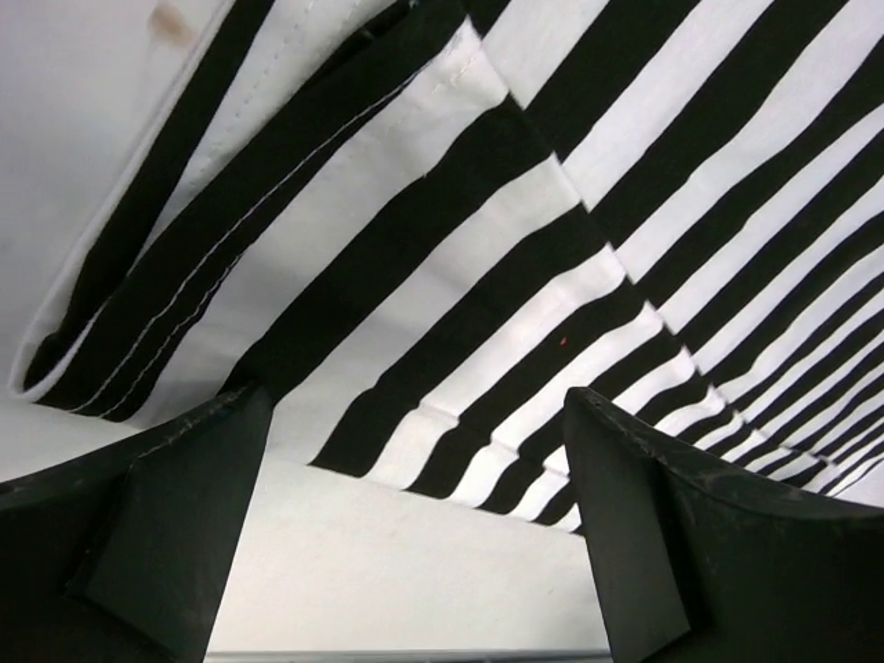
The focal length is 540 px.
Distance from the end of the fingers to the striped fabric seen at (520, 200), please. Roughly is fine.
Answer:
I'd put it at 60 millimetres.
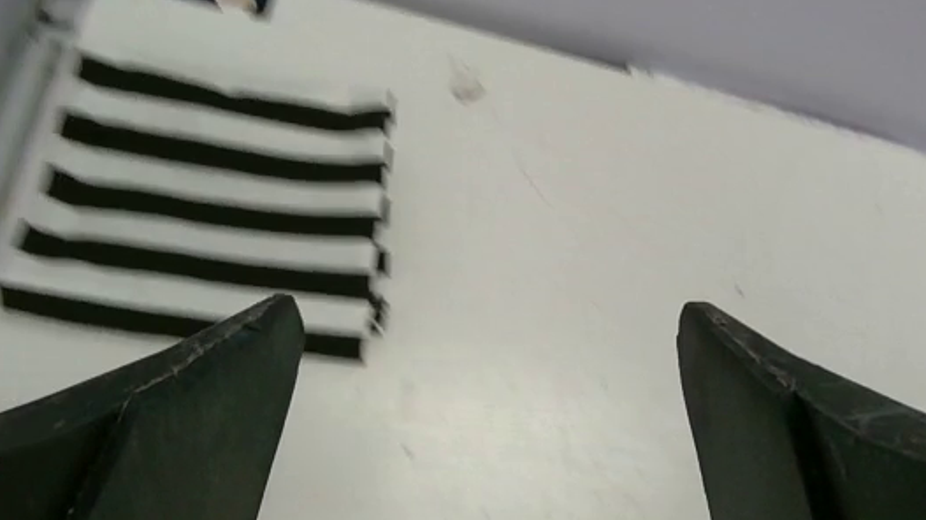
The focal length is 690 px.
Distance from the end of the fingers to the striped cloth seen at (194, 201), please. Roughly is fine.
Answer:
I'd put it at 344 millimetres.
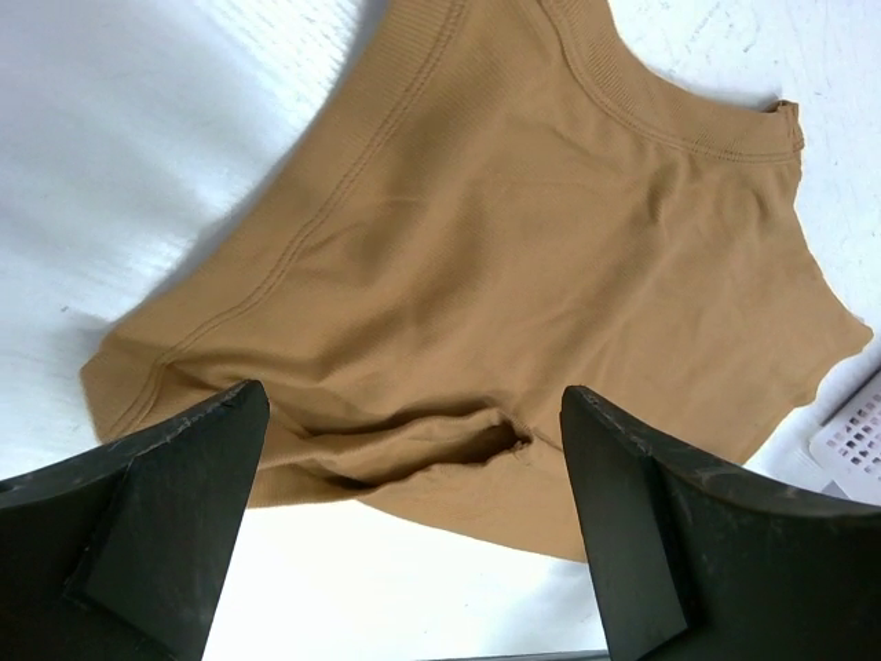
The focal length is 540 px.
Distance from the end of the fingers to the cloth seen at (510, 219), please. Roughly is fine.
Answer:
I'd put it at 112 millimetres.
